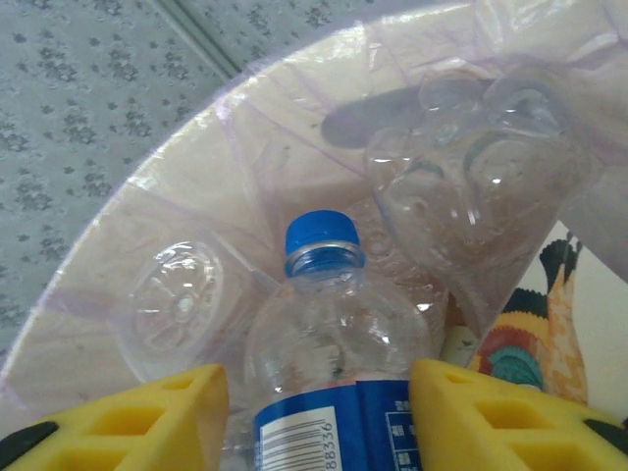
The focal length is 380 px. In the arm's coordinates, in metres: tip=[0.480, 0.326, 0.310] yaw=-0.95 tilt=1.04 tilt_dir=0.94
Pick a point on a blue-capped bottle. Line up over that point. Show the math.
Blue-capped bottle: pixel (333, 335)
Where the gripper would land: (319, 381)
Gap right in the image ≈ 0.004 m
Gap up in the image ≈ 0.011 m
Image right, in the arm's axes = (cos(yaw), sin(yaw)) = (cos(-0.95), sin(-0.95)) = (0.582, -0.813)
Image up, in the arm's axes = (-sin(yaw), cos(yaw)) = (0.813, 0.582)
Move = gap right · image right + gap up · image up = 0.004 · (0.582, -0.813) + 0.011 · (0.813, 0.582) = (0.011, 0.003) m
Goal = tip + move = (0.480, 0.326) + (0.011, 0.003) = (0.491, 0.329) m
Length of the move = √(0.011² + 0.003²) = 0.011 m
Lined up to begin with (within 0.02 m)? 0.011 < 0.02, so yes
